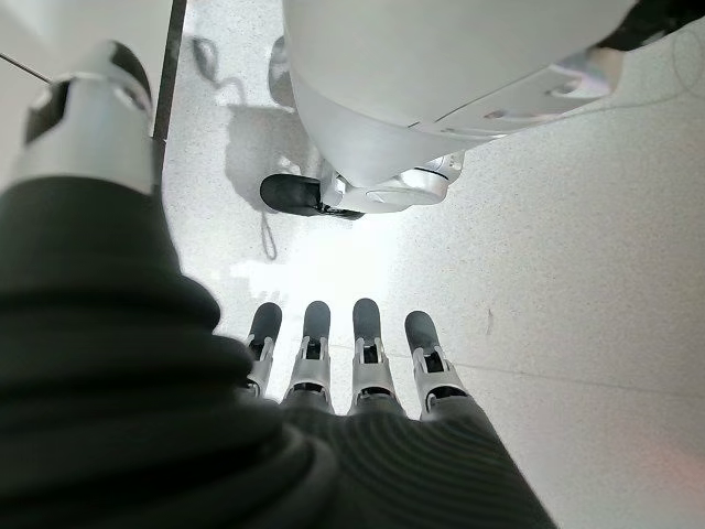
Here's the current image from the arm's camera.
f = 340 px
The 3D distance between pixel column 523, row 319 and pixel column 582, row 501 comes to 0.411 m.
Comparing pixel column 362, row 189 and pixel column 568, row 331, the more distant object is pixel column 568, row 331.
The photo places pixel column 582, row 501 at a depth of 0.713 m.
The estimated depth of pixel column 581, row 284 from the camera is 0.658 m.
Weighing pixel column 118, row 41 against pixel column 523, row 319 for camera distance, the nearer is pixel column 118, row 41.
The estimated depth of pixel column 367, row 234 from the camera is 0.609 m.
